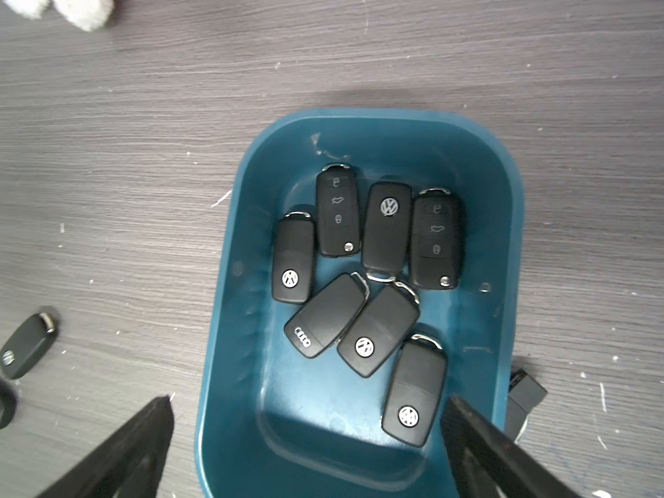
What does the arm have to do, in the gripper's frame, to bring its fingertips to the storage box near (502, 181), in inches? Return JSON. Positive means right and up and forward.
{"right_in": 4, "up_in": 2, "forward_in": 3}
